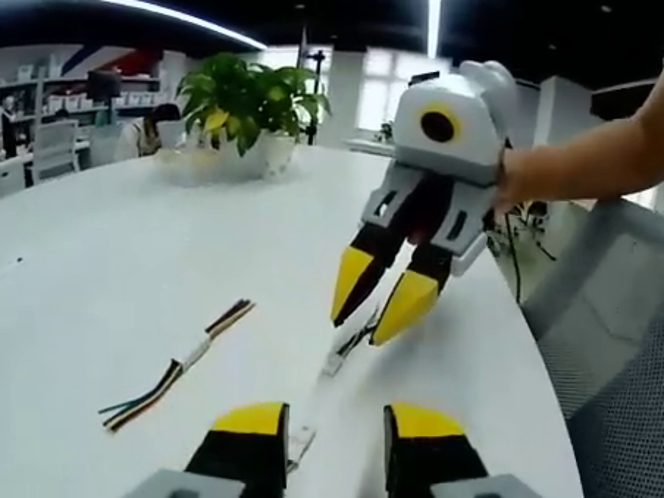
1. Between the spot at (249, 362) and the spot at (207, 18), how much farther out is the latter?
3355 mm.
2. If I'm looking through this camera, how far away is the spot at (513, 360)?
215 mm.
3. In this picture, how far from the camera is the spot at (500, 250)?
2847 mm.
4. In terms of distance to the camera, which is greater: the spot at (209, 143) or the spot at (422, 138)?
The spot at (209, 143).
